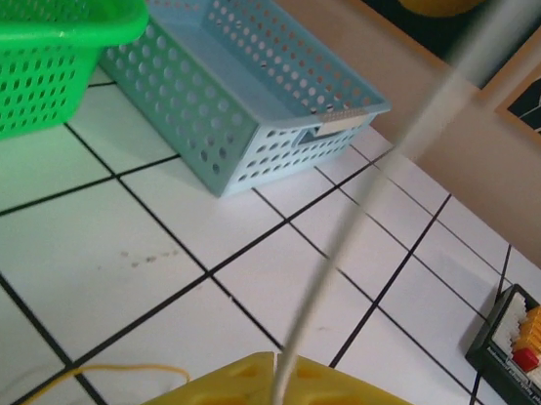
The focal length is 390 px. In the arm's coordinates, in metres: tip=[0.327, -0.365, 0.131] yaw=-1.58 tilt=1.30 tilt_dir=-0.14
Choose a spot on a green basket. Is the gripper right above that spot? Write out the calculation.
Green basket: pixel (29, 85)
Where the gripper would land: below the image
Offset right in the image ~ -0.126 m
Offset up in the image ~ 0.176 m
Image right, in the arm's axes = (cos(yaw), sin(yaw)) = (cos(-1.58), sin(-1.58)) = (-0.009, -1.000)
Image up, in the arm's axes = (-sin(yaw), cos(yaw)) = (1.000, -0.009)
Move = offset right * image right + offset up * image up = -0.126 * (-0.009, -1.000) + 0.176 * (1.000, -0.009) = (0.177, 0.124) m
New position = tip + move = (0.327, -0.365) + (0.177, 0.124) = (0.504, -0.241) m
Distance to move = sqrt(0.177**2 + 0.124**2) = 0.216 m
Lined up (within 0.02 m)? 0.216 >= 0.02, so no
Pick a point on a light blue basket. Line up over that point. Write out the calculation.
Light blue basket: pixel (258, 122)
Where the gripper would land: below the image
Offset right in the image ~ 0.006 m
Offset up in the image ~ 0.185 m
Image right, in the arm's axes = (cos(yaw), sin(yaw)) = (cos(-1.58), sin(-1.58)) = (-0.009, -1.000)
Image up, in the arm's axes = (-sin(yaw), cos(yaw)) = (1.000, -0.009)
Move = offset right * image right + offset up * image up = 0.006 * (-0.009, -1.000) + 0.185 * (1.000, -0.009) = (0.185, -0.008) m
New position = tip + move = (0.327, -0.365) + (0.185, -0.008) = (0.512, -0.373) m
Distance to move = sqrt(0.185**2 + (-0.008)**2) = 0.185 m
Lined up to begin with (within 0.02 m)? 0.185 >= 0.02, so no
